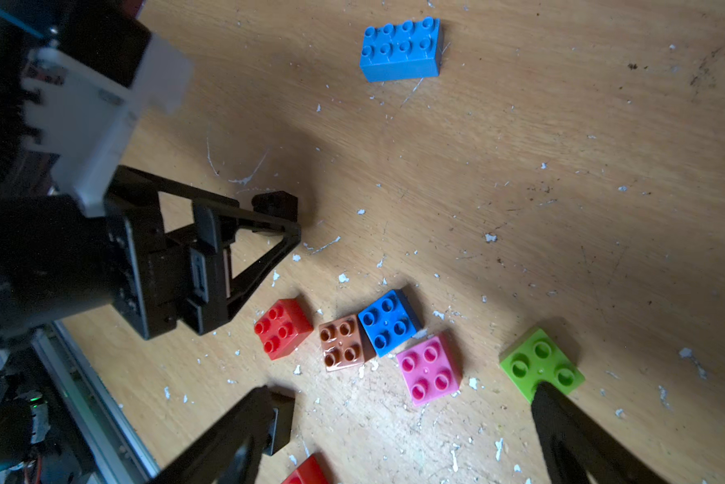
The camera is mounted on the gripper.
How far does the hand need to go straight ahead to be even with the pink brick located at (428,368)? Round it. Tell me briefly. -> Roughly 0.06 meters ahead of the tips.
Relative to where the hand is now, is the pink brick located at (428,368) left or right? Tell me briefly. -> For the pink brick located at (428,368), it's right.
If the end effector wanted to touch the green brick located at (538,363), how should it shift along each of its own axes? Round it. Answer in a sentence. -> Shift 0.08 meters to the right, 0.04 meters down and 0.05 meters forward.
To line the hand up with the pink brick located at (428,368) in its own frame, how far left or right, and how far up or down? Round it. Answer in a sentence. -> It's 0.02 meters to the right and 0.05 meters down in the gripper's frame.
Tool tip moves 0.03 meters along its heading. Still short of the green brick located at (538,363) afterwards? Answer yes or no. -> Yes.
